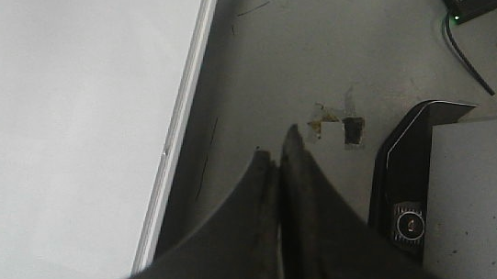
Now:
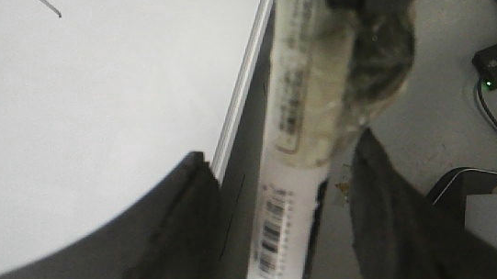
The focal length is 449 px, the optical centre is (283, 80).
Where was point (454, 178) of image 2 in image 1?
[421, 111]
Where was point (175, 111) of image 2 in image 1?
[133, 47]
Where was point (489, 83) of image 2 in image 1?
[456, 18]
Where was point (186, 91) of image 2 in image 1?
[142, 26]
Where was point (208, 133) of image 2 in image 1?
[170, 70]
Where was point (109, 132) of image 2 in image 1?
[61, 69]
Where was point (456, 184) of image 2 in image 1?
[423, 116]
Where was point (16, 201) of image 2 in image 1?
out of view
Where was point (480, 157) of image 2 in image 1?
[446, 90]
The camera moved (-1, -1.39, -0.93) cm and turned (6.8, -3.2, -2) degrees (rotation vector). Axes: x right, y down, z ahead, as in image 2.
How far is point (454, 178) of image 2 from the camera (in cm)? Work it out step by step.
In image 1: (421, 111)
Lens distortion: small
With the camera's turn undone = (421, 111) rotated by (-6.8, 3.2, 2) degrees = (449, 172)
Disparity in y = 172 − 178 = -6 px, too small to triangulate
Depth ≈ 93.2 cm
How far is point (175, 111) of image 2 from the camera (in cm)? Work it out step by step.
In image 1: (133, 47)
Lens distortion: small
With the camera's turn undone = (133, 47) rotated by (-6.8, 3.2, 2) degrees = (161, 96)
Disparity in y = 96 − 111 = -15 px
Pixels from centre = 96 − 80 = 16 px
Depth = (focal length × move down − pixels from centre × move ahead) ÷ disparity = (449 × (-1.39) − 16 × (-0.93)) ÷ (-15) = (-624.11 − (-14.88)) ÷ (-15) = -609.23 ÷ (-15) = 40.6 cm
